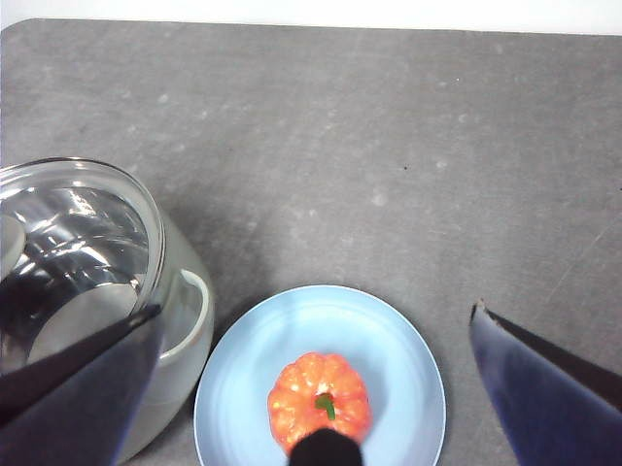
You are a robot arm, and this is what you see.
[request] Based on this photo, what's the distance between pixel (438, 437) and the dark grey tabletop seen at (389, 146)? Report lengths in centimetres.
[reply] Estimated: 32.9 cm.
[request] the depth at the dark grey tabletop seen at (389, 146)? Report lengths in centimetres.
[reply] About 53.1 cm.
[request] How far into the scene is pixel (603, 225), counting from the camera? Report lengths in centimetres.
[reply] The camera is 43.3 cm from pixel (603, 225).
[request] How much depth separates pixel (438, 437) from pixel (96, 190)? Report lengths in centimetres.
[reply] Looks like 5.8 cm.
